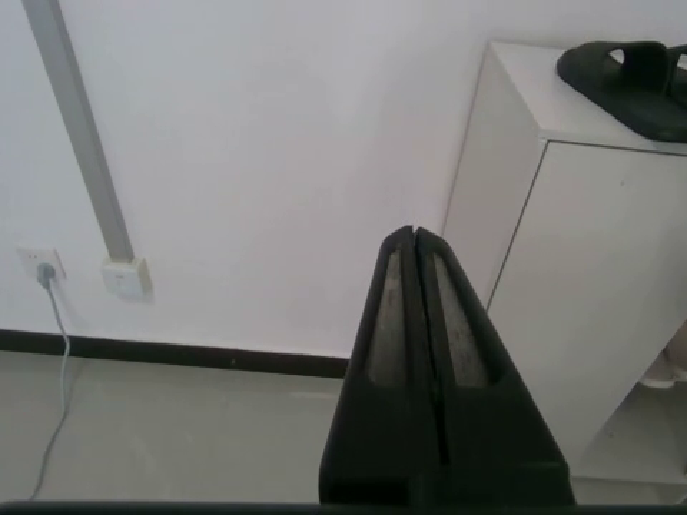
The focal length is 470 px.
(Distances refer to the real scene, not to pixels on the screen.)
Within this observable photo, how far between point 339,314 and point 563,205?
0.503 m

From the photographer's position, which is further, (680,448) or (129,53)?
(680,448)

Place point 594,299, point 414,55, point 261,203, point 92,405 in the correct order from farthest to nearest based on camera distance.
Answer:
point 92,405 → point 261,203 → point 414,55 → point 594,299

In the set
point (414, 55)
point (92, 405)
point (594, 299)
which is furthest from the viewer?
point (92, 405)

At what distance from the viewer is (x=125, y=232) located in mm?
730

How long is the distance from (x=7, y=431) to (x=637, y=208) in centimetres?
99.2

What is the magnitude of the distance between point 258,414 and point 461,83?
65.5 cm

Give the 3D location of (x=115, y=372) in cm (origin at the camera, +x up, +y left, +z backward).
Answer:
(-21.7, 42.8, -89.6)

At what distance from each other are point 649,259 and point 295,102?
442mm

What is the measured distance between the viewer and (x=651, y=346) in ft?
1.627

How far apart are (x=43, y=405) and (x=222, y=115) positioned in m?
0.631

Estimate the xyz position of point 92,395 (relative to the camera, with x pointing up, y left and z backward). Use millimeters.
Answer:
(-251, 455, -867)

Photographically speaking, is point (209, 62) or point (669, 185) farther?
point (209, 62)

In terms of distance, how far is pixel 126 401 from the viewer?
86.4 centimetres

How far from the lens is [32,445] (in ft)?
2.645

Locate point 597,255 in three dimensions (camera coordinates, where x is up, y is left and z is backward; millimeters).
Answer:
(2, -235, -413)

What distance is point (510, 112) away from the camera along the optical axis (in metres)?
0.424

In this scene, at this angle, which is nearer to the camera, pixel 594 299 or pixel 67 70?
pixel 594 299

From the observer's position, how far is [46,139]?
2.115ft

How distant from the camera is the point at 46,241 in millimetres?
750

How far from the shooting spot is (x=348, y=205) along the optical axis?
686 mm

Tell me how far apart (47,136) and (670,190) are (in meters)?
0.727

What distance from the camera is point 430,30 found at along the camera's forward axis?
54.2 centimetres
